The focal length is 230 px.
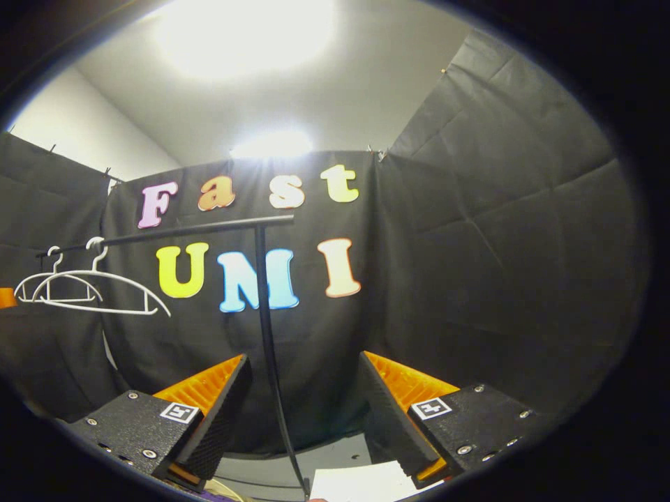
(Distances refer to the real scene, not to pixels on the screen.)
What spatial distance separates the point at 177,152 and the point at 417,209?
10.499ft

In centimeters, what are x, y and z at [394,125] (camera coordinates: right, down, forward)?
(85.5, -187.6, 246.1)

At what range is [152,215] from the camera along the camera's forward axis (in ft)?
3.146

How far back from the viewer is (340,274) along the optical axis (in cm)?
100.5

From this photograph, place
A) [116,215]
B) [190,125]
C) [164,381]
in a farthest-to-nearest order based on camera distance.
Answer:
1. [190,125]
2. [116,215]
3. [164,381]

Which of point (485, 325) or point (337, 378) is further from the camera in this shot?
point (337, 378)

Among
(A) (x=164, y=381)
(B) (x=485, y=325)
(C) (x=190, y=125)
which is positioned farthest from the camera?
(C) (x=190, y=125)

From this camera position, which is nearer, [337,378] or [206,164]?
[337,378]

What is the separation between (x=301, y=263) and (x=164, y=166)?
2880 millimetres

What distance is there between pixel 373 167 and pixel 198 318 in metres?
1.324

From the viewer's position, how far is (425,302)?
736 millimetres

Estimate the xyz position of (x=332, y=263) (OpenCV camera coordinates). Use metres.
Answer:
(-0.010, 0.067, 1.014)

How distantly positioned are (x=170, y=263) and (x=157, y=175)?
72.9 centimetres

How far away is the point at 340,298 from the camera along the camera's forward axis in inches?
38.25

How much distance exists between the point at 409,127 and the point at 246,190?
890 mm

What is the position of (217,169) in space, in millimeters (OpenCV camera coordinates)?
(-678, -559, 1113)

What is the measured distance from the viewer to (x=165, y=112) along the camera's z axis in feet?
4.799

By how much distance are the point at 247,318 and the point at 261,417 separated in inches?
23.09

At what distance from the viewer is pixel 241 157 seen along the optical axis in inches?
45.67

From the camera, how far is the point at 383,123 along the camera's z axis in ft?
7.955

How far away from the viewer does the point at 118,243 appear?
0.968ft

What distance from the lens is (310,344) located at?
2.927ft
